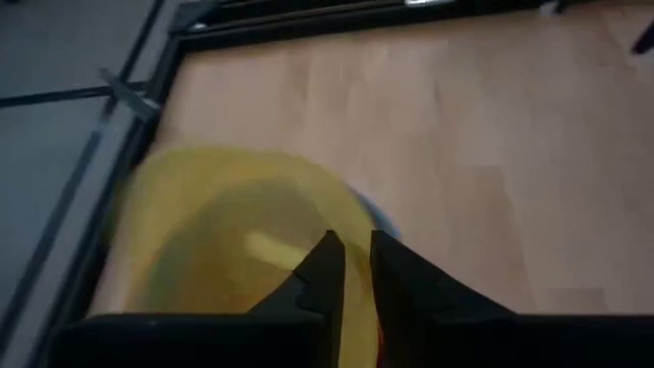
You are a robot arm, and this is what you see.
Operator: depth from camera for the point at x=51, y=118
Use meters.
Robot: approx. 1.743 m
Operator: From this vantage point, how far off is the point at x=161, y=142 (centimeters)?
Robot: approx. 39.0 cm
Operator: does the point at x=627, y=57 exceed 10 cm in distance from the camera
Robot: yep
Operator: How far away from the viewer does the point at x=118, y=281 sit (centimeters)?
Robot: approx. 29.9 cm
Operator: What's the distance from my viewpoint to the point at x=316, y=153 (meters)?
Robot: approx. 0.339 m
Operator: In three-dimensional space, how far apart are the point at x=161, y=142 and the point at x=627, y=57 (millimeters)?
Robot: approx. 498 mm
